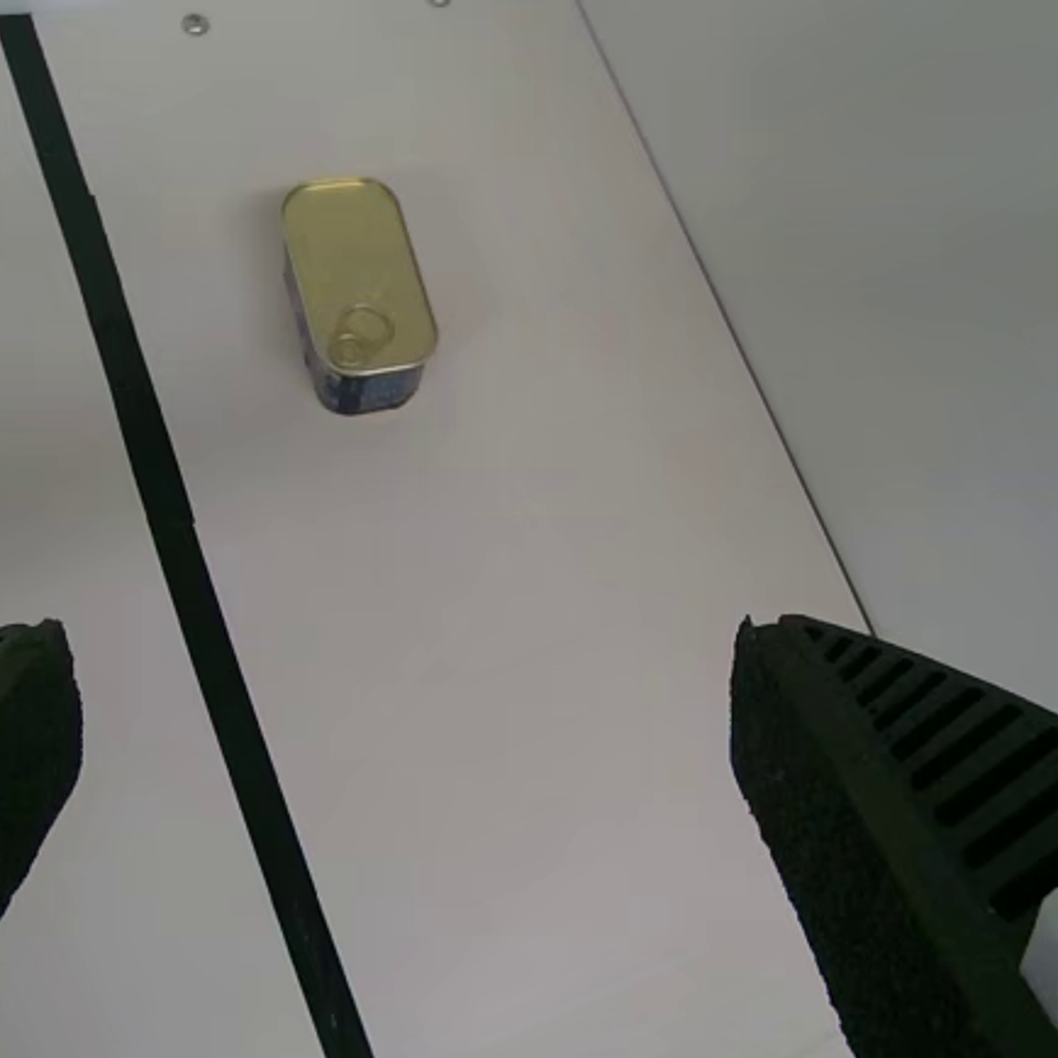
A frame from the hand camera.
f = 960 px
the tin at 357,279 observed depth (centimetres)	43
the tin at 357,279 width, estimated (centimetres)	6
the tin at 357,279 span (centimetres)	11
